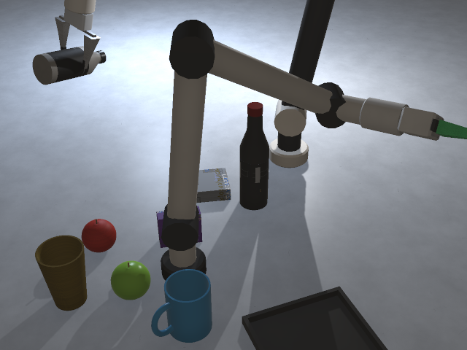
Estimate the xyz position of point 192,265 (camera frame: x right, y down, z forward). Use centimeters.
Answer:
(-7.3, 16.1, 100.5)

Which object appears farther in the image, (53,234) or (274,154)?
(274,154)

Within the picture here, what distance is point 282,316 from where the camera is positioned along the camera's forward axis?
3.112 ft

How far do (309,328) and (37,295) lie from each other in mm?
474

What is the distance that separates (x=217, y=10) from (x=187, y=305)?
1652 millimetres

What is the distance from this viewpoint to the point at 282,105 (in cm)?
127.1

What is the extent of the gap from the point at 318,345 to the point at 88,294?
40.6 centimetres

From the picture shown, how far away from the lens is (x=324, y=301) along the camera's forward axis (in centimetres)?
97.6

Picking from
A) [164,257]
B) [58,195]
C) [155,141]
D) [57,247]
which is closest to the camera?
[57,247]

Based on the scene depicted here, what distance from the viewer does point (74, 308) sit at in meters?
0.97

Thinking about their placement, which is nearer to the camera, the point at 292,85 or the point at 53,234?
the point at 292,85

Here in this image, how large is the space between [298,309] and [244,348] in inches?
4.83

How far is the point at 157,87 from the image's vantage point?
169.1 centimetres

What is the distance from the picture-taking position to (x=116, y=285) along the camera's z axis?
0.95 metres

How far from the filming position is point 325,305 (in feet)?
3.18

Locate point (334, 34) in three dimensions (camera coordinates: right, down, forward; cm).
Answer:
(36.4, -50.6, 204.3)

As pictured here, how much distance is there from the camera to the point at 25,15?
2.23 metres
